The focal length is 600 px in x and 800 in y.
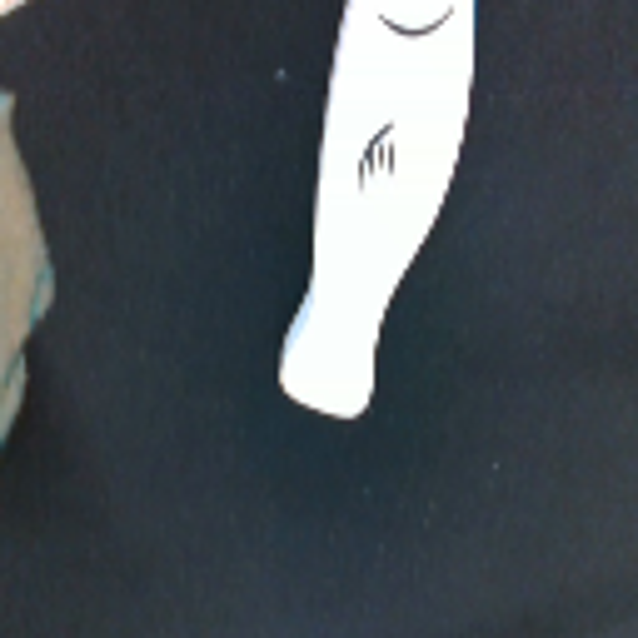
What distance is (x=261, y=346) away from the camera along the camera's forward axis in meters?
0.180

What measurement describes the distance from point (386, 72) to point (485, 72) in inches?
1.14

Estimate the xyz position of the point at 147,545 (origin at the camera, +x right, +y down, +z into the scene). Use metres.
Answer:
(-0.059, 0.057, 0.209)

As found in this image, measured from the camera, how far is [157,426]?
7.53 inches

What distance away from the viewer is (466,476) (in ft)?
0.651

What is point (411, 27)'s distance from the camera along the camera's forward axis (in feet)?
0.444

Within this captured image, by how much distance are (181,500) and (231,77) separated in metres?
0.106

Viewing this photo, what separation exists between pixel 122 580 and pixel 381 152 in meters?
0.148

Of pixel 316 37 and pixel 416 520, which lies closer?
pixel 316 37

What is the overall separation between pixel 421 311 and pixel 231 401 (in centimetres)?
6.1

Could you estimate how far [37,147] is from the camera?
16.0cm

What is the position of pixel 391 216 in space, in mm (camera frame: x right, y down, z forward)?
(18, -20, 149)

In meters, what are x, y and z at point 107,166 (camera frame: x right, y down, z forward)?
(-0.056, -0.031, 0.161)

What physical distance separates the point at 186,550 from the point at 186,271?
0.080 m

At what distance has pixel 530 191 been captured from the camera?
0.532ft

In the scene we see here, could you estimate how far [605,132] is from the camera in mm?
156

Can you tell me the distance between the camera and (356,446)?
195 mm

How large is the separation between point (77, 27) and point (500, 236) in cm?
11.6

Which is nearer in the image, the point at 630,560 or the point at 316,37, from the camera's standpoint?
the point at 316,37

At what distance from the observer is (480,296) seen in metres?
0.174
